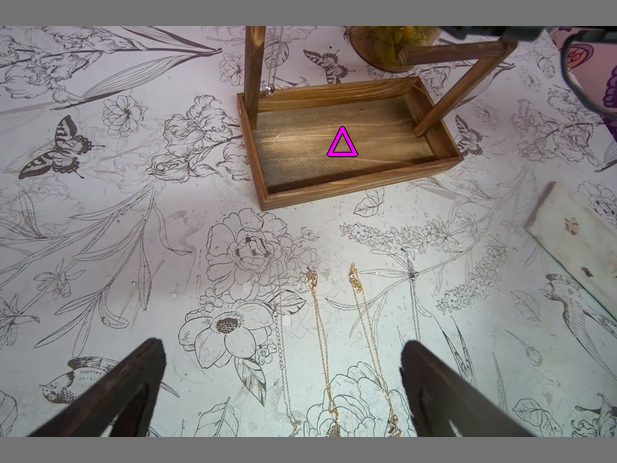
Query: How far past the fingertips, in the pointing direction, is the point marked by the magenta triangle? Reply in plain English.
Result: The point marked by the magenta triangle is 317 mm ahead.
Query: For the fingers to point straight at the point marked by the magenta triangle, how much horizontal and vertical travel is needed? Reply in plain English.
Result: 89 mm to the right and 14 mm up, then it's aligned.
